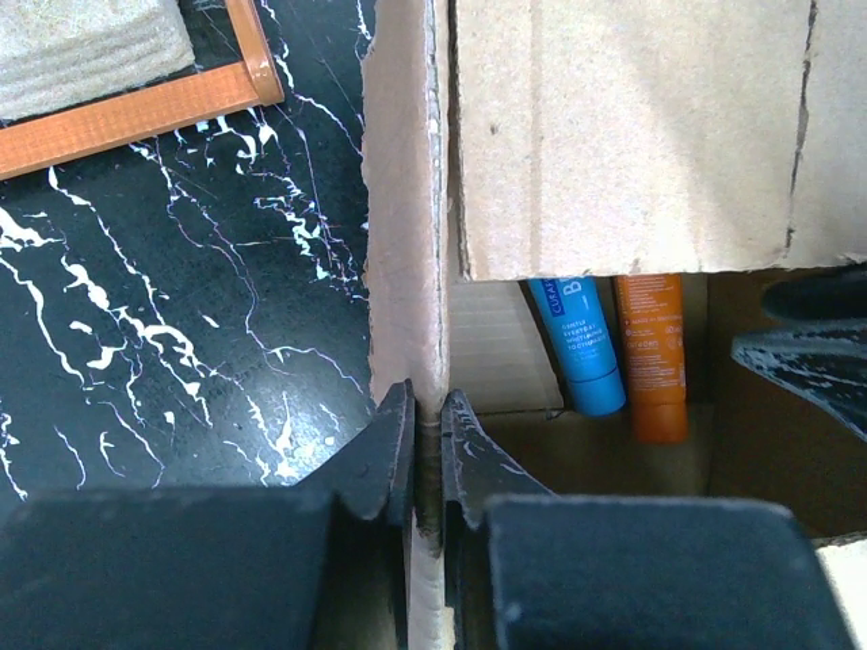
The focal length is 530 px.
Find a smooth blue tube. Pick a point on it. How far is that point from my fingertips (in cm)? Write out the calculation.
Where the fingertips would meet: pixel (428, 398), depth ≈ 14.9 cm
Smooth blue tube: pixel (571, 308), depth ≈ 28.1 cm
Ahead = object depth − fingertip depth = 28.1 − 14.9 = 13.2 cm
Right of the fingertips ≈ 7.4 cm
Down from the fingertips ≈ -3.1 cm
Distance = √(ahead² + right² + down²) = √(13.2² + 7.4² + (-3.1)²) = 15.4 cm
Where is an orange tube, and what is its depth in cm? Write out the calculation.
Location: (648, 298)
Edge pixels: (625, 360), (683, 357)
Apparent size = √((683 − 625)² + (360 − 357)²) = 58 px
Real size ≈ 3.0 cm
Depth = focal length × real size / apparent size = 530 × 3.0 / 58 = 27.4 cm
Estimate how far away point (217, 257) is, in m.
0.292
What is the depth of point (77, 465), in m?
0.294
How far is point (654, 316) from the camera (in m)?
0.283
